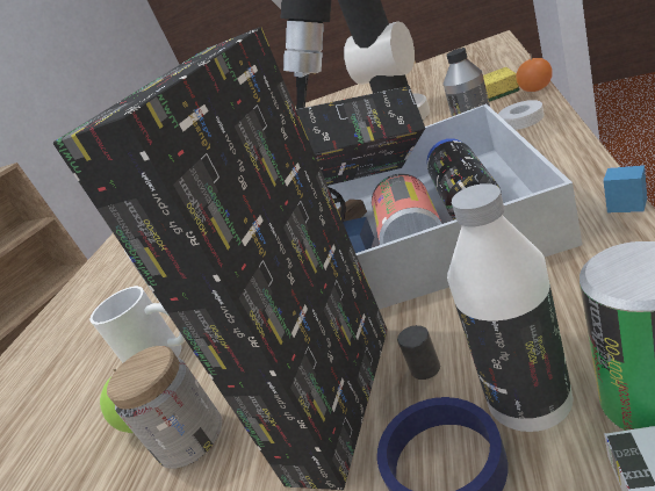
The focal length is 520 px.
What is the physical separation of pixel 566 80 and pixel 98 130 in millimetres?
2112

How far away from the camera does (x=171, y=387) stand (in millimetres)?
459

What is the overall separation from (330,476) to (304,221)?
0.652 ft

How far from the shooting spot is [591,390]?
0.399 metres

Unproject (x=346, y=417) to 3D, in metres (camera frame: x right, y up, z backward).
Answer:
(0.016, -0.142, -0.428)

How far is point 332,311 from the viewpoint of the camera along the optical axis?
43.5cm

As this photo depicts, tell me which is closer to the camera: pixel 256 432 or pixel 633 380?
pixel 633 380

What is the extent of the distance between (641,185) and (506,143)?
0.657ft

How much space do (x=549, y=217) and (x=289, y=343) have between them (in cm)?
31.4

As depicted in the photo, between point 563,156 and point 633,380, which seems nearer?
point 633,380

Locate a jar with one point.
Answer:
(165, 406)

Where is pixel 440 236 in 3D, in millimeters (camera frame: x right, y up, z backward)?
(116, 9, -537)

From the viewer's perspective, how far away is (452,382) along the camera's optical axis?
0.455m

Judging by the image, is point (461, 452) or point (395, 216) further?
point (395, 216)

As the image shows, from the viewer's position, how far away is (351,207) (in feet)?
2.515

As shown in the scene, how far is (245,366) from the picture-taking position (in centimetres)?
34.8

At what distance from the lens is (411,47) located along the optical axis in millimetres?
1011

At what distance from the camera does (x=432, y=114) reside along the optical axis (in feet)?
3.435
